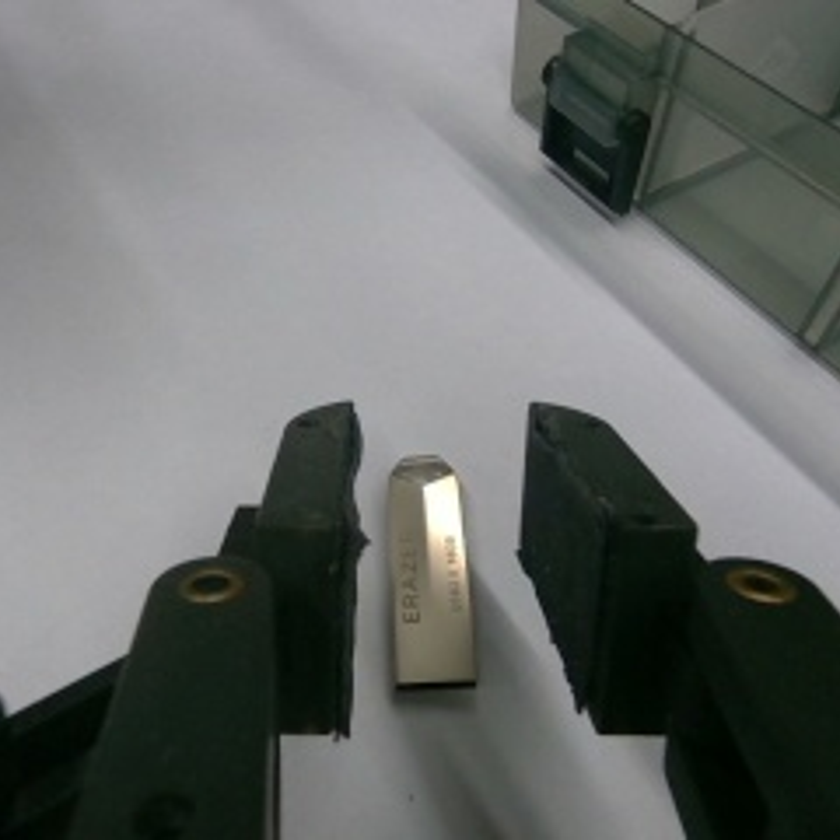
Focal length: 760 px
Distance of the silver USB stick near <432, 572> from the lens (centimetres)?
12 cm.
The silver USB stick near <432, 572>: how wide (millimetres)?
12 mm.
